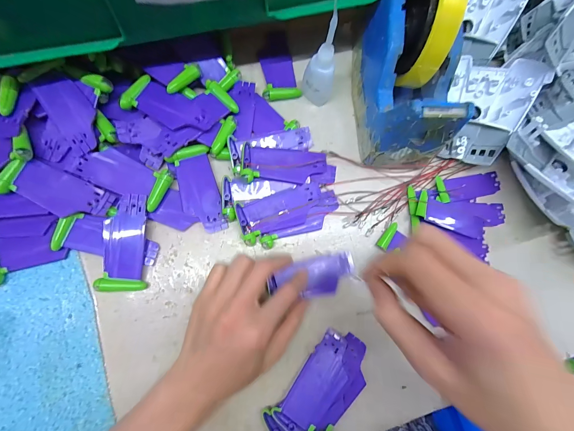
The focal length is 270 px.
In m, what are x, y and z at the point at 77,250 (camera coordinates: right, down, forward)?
(-0.200, 0.034, 0.254)

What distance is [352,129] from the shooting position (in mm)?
308

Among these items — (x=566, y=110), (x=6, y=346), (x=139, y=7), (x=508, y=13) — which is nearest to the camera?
(x=139, y=7)

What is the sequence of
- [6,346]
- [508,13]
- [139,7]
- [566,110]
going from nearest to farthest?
[139,7] → [6,346] → [566,110] → [508,13]

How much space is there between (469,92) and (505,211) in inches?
5.55

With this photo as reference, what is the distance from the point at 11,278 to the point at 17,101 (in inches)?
6.36

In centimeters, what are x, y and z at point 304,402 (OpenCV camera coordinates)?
(1.6, 16.6, 23.6)

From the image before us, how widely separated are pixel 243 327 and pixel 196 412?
7.5cm

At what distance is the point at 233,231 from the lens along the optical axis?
0.896 feet

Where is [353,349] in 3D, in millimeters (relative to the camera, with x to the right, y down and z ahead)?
(64, 129, 255)

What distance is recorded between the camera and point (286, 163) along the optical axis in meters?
0.28

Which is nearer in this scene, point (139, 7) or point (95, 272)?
point (139, 7)

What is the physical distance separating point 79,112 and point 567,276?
53.1cm

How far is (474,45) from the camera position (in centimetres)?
31.3

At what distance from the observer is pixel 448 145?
30.3 centimetres

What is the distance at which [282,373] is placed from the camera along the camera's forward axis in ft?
0.83

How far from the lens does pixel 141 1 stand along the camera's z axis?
0.21 meters

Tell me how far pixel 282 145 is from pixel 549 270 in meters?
0.33

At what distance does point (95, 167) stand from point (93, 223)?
0.05 metres

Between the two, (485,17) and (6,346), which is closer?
(6,346)

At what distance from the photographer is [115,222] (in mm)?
252

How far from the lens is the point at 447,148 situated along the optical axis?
0.30 meters

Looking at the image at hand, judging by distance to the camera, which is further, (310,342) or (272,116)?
(272,116)
